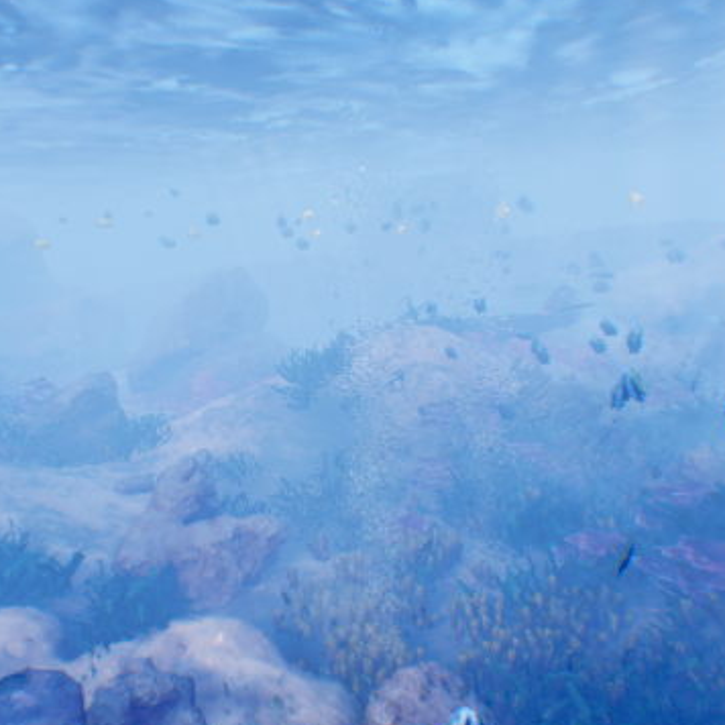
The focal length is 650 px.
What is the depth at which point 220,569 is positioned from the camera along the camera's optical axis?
40.5 feet

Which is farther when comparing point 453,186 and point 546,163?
point 546,163

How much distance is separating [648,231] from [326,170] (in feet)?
75.4

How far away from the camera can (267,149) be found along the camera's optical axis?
39510 millimetres

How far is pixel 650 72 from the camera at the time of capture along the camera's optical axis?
96.9 ft

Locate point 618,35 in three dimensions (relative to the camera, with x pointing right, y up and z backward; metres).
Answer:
(8.08, 10.68, -23.47)

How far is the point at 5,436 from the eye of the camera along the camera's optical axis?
18.9 m

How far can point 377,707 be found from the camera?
7.39m

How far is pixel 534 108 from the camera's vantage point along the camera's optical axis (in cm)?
3506

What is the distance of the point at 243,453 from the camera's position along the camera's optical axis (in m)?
17.8

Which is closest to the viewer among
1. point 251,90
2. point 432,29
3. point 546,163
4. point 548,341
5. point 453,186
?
point 432,29

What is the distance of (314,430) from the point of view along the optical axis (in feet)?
64.8

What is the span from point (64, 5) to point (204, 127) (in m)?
16.2

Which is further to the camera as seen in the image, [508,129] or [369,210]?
[369,210]

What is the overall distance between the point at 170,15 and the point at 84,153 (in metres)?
21.2

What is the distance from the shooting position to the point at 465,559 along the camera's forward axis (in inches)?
547

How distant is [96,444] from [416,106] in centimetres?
2136

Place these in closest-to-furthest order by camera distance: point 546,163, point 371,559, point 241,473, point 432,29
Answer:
point 371,559 → point 241,473 → point 432,29 → point 546,163

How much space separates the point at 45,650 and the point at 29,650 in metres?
0.25

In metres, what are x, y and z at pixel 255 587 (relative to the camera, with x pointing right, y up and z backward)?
(-2.19, -4.49, -12.64)

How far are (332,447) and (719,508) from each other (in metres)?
9.20

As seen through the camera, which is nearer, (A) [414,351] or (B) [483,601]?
(B) [483,601]

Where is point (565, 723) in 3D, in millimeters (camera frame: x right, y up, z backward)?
(2445, -4542, -8572)
